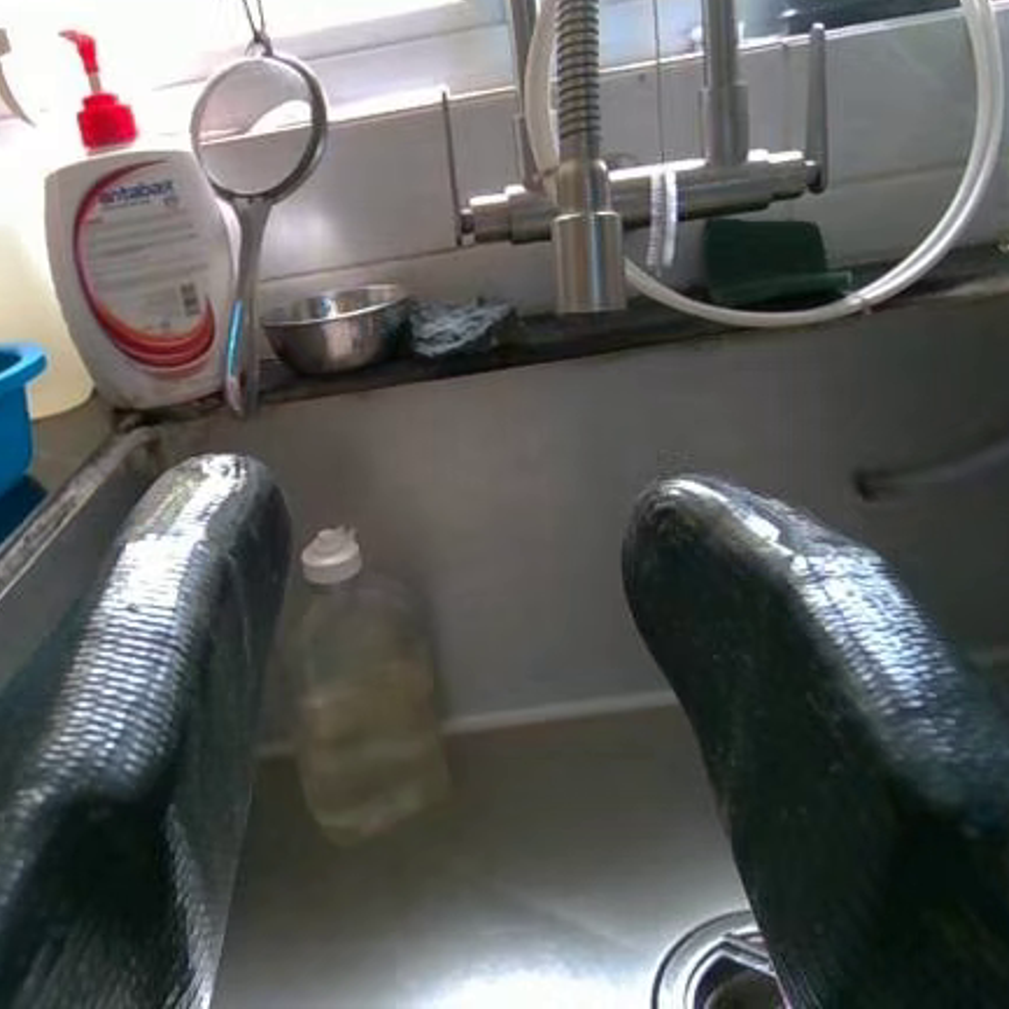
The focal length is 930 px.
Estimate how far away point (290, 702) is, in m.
0.497
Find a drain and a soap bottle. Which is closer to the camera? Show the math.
Drain: at (718, 968), depth: about 40.2 cm
Soap bottle: at (140, 241), depth: about 48.3 cm
Depths: 40.2 < 48.3
Answer: drain
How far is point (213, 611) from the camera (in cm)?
7.1
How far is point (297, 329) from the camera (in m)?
0.499
